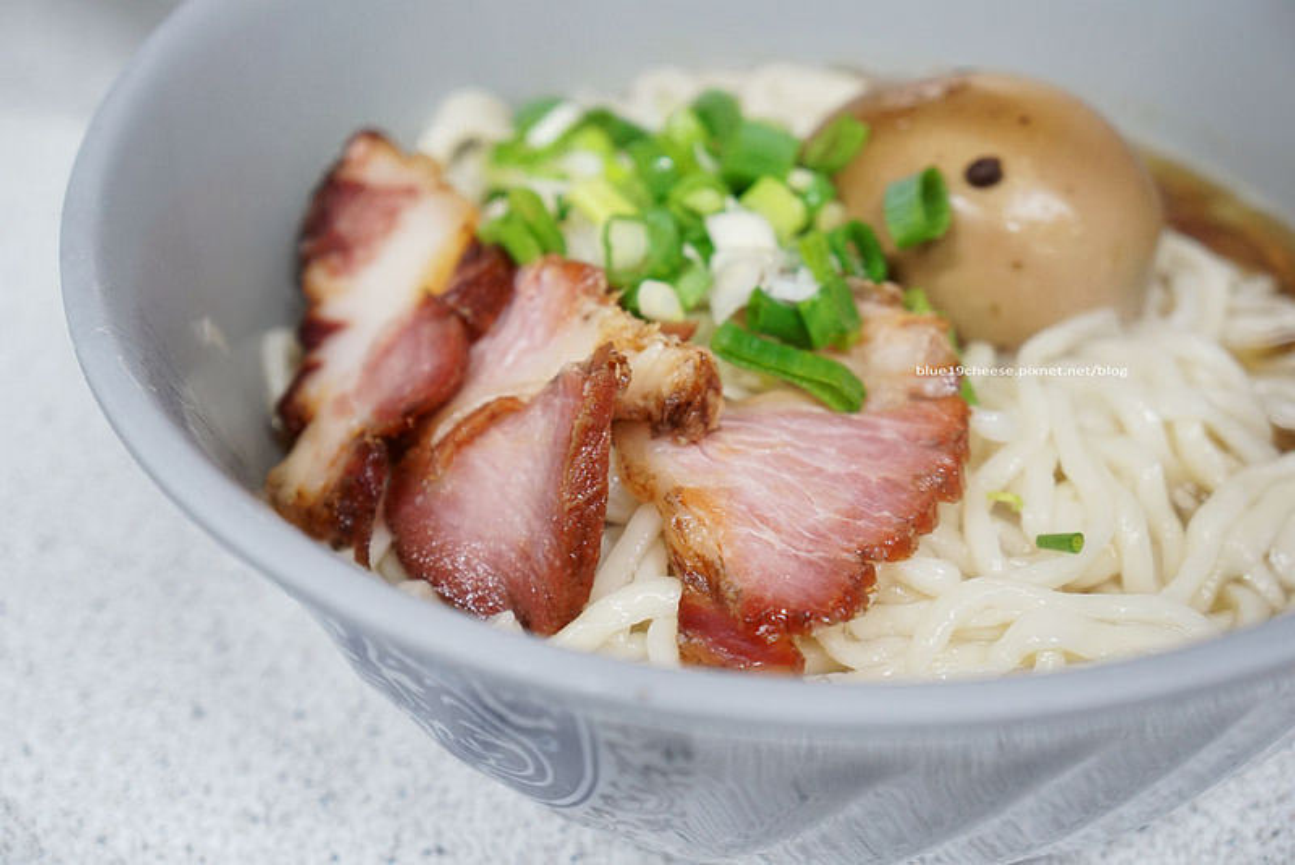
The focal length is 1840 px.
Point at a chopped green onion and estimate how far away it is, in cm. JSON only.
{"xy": [790, 366], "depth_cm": 24.5}
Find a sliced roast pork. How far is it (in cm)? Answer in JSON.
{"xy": [376, 331], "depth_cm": 26.1}
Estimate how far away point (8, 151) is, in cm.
34.2
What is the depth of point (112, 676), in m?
0.251
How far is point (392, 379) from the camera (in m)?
0.249
